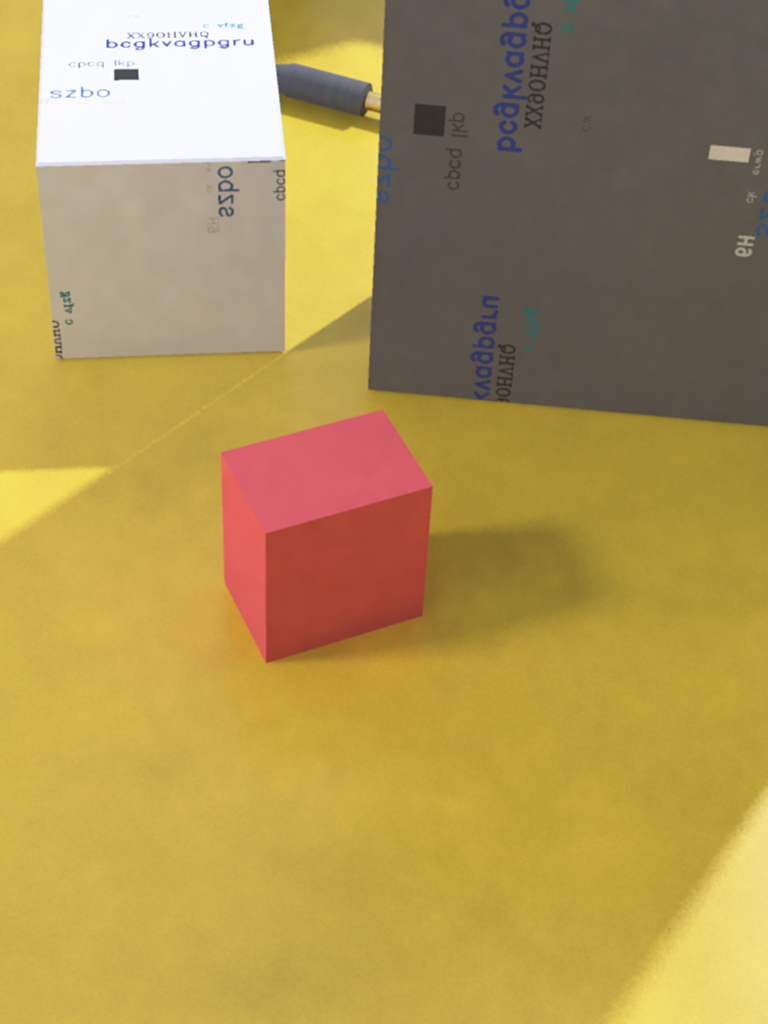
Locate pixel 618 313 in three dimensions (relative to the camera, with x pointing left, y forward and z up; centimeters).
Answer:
(-6.4, 53.2, 5.4)

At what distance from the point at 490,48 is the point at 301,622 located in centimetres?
14.9

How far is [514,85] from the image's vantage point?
485mm

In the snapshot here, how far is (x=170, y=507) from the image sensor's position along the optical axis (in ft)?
1.720

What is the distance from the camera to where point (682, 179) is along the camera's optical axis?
500 mm

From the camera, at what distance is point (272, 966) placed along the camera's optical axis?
0.425 meters

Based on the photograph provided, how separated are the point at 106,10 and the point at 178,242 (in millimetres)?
84

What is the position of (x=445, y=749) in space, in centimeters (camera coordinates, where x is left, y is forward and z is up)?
(-1.5, 46.9, -5.7)

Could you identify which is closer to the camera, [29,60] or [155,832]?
[155,832]

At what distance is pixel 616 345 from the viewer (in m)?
0.540

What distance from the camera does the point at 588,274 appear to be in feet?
1.719

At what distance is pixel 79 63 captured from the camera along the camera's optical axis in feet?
1.811

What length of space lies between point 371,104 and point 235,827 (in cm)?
29.5

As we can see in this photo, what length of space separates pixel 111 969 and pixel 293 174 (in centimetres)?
30.1

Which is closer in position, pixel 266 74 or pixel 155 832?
pixel 155 832

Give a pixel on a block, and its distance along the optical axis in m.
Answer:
(325, 534), 0.463 m

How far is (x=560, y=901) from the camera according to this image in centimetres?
44.0

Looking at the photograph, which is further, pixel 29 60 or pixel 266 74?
pixel 29 60
